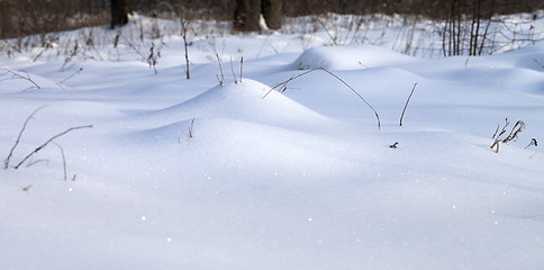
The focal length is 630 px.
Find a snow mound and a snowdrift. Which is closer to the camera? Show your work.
Snow mound: at (245, 106), depth: about 255.3 cm
Snowdrift: at (348, 57), depth: about 408.7 cm
Compare the depths: 255.3 < 408.7
Answer: snow mound
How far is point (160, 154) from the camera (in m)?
2.15
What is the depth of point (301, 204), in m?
1.97
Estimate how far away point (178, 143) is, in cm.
219.8
